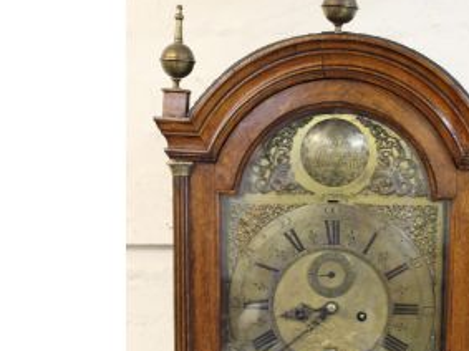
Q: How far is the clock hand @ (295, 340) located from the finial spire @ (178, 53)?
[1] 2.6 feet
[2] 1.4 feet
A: 2
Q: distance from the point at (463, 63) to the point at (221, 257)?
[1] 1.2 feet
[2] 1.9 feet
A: 2
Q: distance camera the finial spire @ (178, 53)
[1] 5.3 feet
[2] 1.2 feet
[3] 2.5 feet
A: 1
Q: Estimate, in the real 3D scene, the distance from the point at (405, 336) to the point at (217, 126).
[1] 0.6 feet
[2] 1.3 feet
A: 2
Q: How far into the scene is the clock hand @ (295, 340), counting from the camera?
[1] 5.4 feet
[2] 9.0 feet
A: 1
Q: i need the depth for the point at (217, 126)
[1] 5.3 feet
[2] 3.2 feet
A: 1
